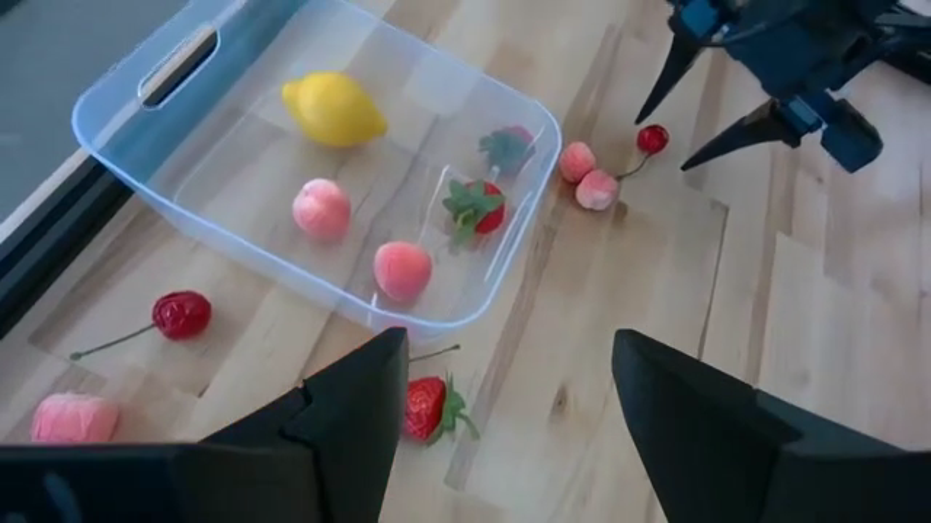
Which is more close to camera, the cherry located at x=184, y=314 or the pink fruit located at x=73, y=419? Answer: the pink fruit
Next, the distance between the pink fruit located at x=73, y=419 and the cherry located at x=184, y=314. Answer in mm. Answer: 60mm
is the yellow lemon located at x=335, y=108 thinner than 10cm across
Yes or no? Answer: yes
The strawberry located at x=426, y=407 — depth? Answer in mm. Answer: 231mm
